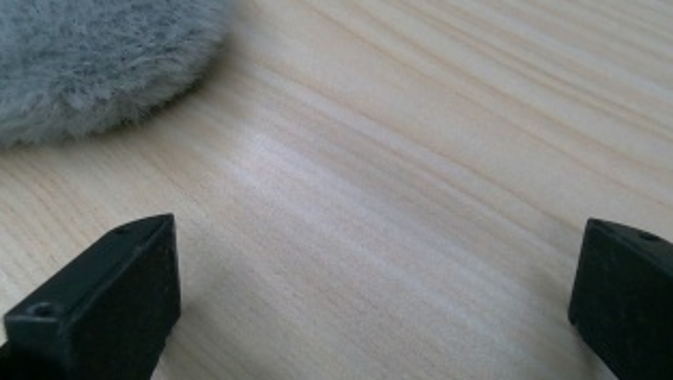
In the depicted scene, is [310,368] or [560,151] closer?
[310,368]

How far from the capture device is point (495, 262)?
0.109 m

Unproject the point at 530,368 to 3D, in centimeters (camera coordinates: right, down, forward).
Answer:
(4.1, 3.8, 9.8)

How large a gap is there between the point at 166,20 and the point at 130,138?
3.2 centimetres

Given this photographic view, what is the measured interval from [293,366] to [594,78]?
0.116 metres

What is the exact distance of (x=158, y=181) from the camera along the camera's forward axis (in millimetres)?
117

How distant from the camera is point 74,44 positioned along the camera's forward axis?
0.107 m

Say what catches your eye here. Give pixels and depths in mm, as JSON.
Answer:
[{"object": "fluffy grey mitten", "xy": [35, 33], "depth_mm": 105}]

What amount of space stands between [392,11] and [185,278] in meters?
0.103

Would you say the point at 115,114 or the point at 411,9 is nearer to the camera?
the point at 115,114

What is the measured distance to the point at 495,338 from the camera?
0.330ft

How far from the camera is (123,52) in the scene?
0.110 m

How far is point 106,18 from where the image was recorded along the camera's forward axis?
10.9 cm

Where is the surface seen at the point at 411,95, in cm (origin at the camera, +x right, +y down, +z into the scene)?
(2.1, -2.7, 13.3)

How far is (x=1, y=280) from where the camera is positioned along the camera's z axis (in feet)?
0.341

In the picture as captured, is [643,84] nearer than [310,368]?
No

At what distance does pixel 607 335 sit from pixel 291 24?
0.118 metres

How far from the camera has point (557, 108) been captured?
13.2 cm
